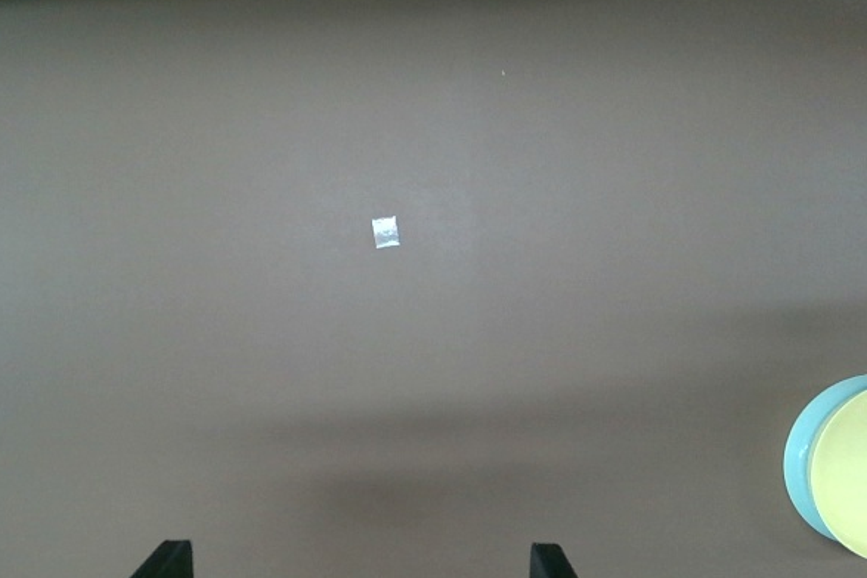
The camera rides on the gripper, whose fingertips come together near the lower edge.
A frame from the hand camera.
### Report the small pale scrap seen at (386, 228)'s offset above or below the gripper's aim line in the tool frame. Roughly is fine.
14 centimetres up

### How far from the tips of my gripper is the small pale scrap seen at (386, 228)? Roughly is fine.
45 centimetres

